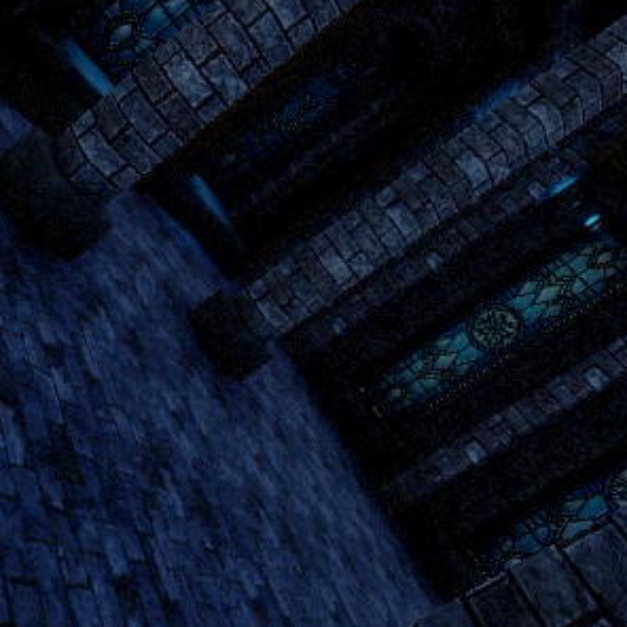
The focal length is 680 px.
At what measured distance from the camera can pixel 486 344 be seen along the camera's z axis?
11900 millimetres

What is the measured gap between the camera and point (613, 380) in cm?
1061

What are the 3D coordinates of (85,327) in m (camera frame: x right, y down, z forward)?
(-1.66, 0.10, 4.69)

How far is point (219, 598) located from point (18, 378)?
178 centimetres

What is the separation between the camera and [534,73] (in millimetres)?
12437

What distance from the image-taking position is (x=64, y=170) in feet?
15.3

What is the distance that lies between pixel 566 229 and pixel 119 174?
882 cm

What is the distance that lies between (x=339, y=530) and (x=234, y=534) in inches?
119

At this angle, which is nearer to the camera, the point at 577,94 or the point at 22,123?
the point at 22,123

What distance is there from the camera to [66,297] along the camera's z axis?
4.70 m

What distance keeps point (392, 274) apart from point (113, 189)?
7.99 metres

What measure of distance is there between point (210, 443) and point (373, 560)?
3.46 metres

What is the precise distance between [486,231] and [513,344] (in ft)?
6.25

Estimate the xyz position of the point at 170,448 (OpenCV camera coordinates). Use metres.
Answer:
(-1.04, 0.96, 4.77)

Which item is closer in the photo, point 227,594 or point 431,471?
point 227,594

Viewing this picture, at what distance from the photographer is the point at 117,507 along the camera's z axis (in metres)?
3.59

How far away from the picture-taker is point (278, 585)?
504 cm

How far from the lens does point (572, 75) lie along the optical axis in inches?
278

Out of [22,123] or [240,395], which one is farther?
[240,395]

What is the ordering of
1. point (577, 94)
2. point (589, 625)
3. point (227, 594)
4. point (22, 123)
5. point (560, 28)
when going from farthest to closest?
point (560, 28)
point (577, 94)
point (22, 123)
point (227, 594)
point (589, 625)

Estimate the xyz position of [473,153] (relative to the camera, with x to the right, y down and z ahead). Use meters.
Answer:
(1.49, -1.59, 7.10)

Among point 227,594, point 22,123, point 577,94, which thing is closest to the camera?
point 227,594

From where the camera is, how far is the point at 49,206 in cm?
461
